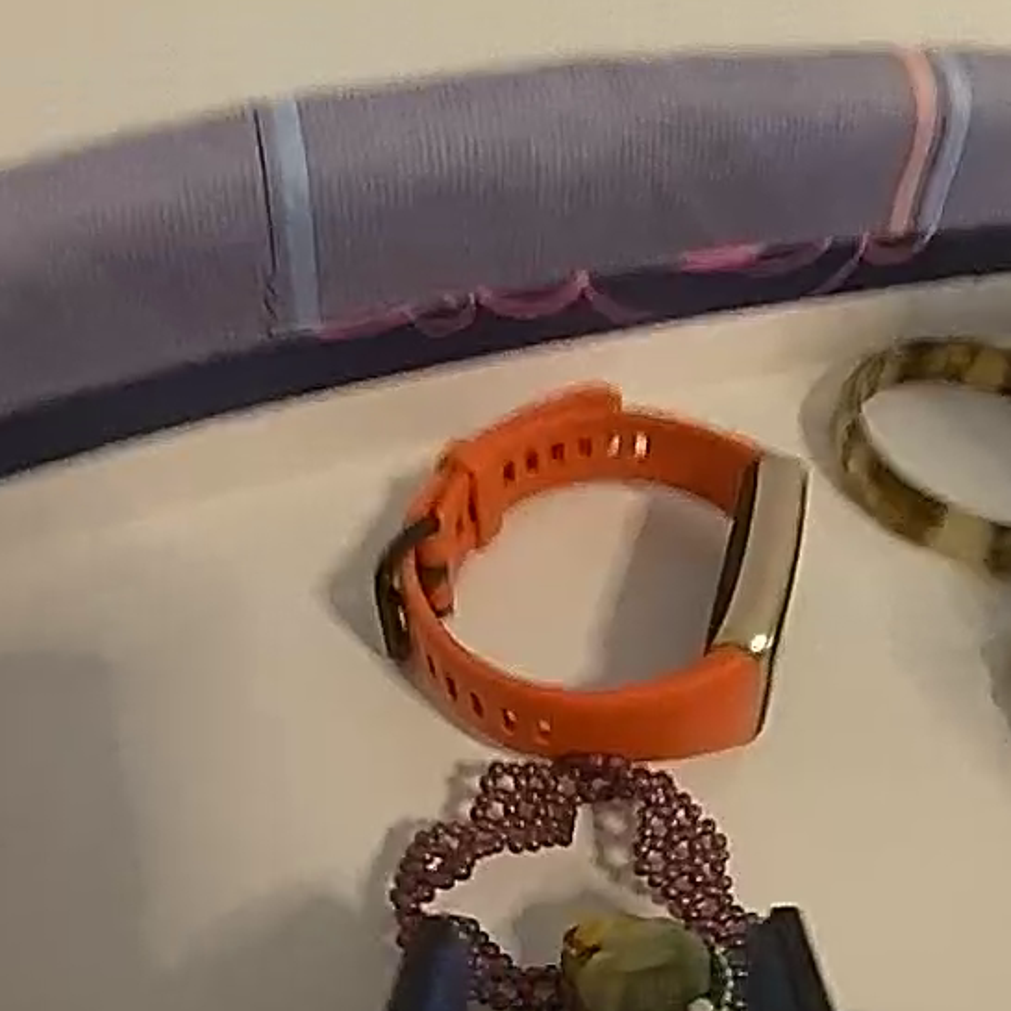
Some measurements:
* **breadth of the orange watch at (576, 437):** 0.059 meters
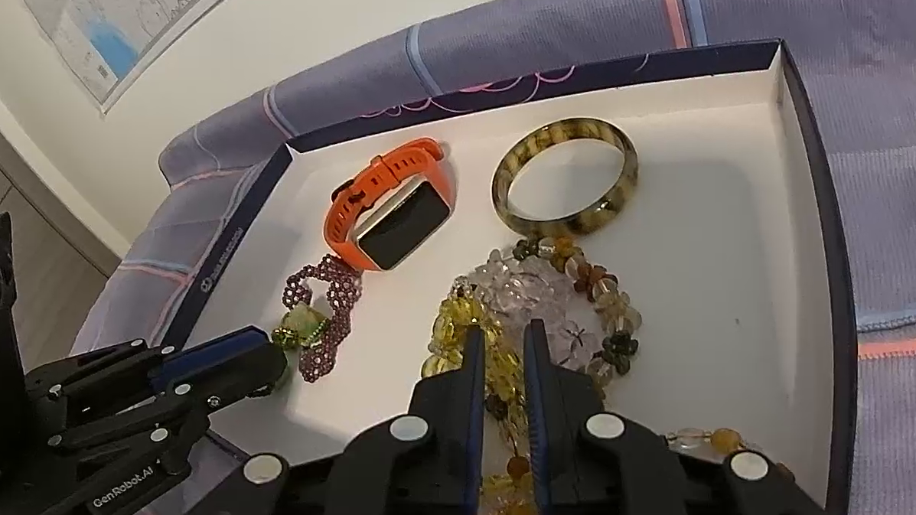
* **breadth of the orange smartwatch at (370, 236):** 0.064 meters
